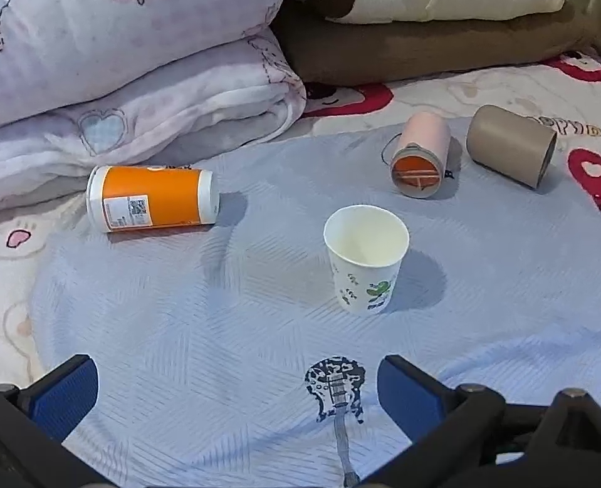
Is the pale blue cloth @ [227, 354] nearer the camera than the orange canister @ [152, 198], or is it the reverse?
The pale blue cloth is nearer the lens.
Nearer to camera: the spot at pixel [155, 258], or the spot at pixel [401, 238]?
I'd say the spot at pixel [401, 238].
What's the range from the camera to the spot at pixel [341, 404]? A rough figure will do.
Roughly 35 cm from the viewpoint.
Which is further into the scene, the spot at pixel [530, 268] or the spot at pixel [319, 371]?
It's the spot at pixel [530, 268].
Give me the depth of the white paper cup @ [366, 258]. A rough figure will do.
It's 39 cm away.
